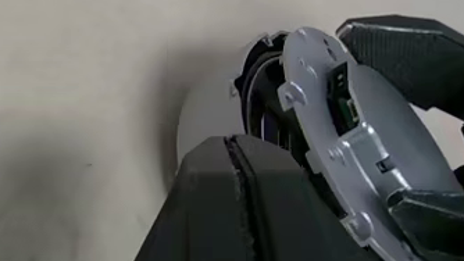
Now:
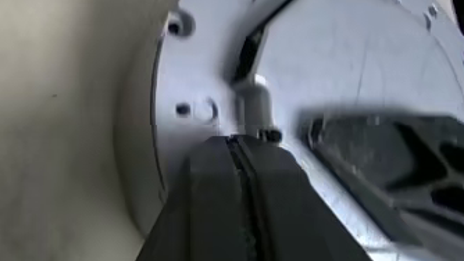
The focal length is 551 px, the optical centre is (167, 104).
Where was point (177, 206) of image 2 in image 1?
on the gripper
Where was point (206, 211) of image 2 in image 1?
on the gripper
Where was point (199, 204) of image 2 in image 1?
on the gripper
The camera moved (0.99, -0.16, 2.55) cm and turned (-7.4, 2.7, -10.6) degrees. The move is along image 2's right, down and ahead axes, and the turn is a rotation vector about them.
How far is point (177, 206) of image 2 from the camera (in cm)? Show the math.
In image 1: it moves with the camera, so can't triangulate
Depth by eye ~ 7.5 cm
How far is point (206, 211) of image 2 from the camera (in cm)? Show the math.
In image 1: it moves with the camera, so can't triangulate
Depth by eye ~ 7.1 cm
